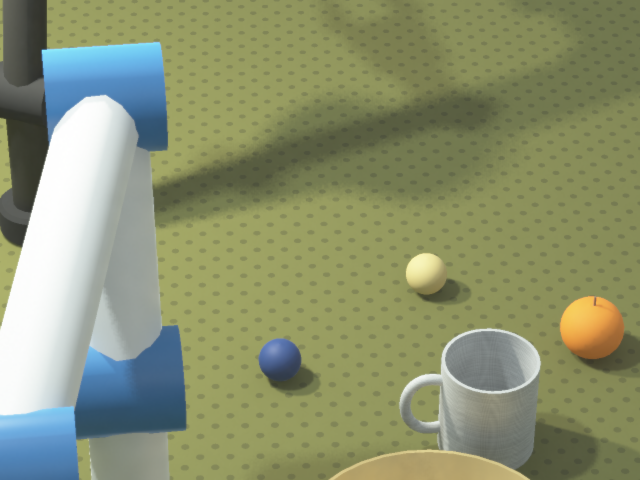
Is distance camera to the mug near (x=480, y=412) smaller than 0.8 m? no
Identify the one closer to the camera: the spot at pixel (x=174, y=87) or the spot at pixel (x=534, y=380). The spot at pixel (x=174, y=87) and the spot at pixel (x=534, y=380) differ in depth, and the closer of them is the spot at pixel (x=534, y=380).
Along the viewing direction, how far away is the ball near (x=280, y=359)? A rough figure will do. The ball near (x=280, y=359) appears at a camera distance of 2.2 m.
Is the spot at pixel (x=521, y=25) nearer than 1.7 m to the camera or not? no
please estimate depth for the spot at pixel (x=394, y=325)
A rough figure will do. From the lens, the spot at pixel (x=394, y=325) is about 2.3 m away.
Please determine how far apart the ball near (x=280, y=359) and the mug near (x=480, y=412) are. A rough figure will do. The distance from the ball near (x=280, y=359) to the mug near (x=480, y=412) is 0.2 m.
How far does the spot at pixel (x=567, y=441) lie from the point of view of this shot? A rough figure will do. The spot at pixel (x=567, y=441) lies at roughly 2.2 m from the camera.
